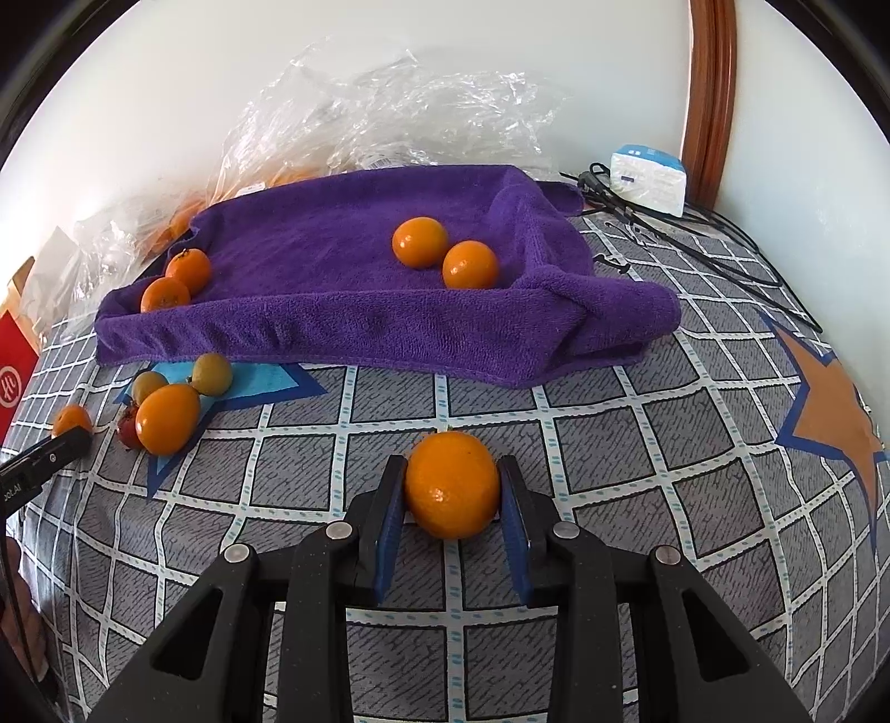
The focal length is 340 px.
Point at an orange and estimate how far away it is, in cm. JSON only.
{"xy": [452, 488], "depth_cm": 9.6}
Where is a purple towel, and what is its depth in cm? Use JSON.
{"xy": [310, 282], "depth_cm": 20.6}
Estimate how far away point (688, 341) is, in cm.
15.2
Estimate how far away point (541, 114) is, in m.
0.296
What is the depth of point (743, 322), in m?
0.169
